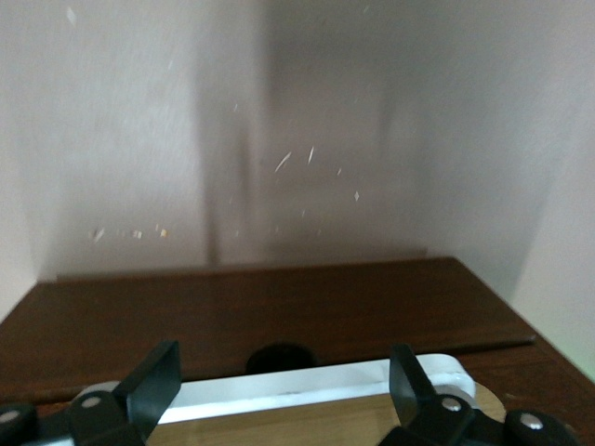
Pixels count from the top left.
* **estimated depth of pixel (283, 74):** 9.3 inches
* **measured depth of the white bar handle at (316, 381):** 6.2 inches
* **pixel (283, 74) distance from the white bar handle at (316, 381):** 7.3 inches
